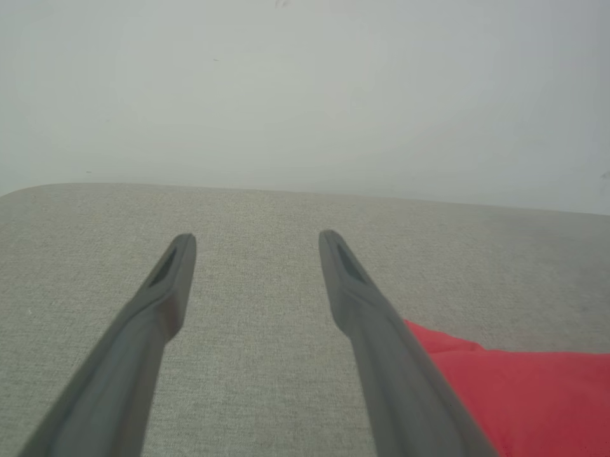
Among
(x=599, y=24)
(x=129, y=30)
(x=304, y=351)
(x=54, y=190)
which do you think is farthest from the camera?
(x=599, y=24)

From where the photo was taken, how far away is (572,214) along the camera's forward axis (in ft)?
1.721

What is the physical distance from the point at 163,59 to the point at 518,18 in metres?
0.609

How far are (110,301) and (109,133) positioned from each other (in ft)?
1.545

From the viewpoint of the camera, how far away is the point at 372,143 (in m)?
0.632

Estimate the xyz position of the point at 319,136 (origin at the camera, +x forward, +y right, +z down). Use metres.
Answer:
(0.614, 0.027, -0.181)

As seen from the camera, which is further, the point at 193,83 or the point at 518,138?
the point at 518,138

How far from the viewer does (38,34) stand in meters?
0.469

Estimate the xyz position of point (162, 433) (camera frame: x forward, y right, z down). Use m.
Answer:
(0.179, -0.084, 0.122)

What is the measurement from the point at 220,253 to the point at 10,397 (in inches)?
7.53

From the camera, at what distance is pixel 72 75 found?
1.678ft

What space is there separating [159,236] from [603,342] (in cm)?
43.2

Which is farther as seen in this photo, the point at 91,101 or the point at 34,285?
the point at 91,101

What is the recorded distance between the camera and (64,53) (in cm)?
49.1

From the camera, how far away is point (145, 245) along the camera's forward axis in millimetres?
315

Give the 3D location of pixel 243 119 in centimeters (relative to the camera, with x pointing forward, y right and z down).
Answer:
(58.3, -11.9, -21.0)

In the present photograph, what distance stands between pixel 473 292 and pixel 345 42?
1.445 ft

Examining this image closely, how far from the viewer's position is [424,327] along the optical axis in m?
0.273

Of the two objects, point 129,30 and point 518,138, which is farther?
point 518,138

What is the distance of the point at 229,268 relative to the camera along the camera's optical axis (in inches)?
11.86

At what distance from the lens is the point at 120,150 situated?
599 millimetres

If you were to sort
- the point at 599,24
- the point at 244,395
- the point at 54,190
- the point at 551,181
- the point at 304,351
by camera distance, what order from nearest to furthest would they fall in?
the point at 244,395 → the point at 304,351 → the point at 54,190 → the point at 599,24 → the point at 551,181

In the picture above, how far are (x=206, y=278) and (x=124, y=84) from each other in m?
0.460
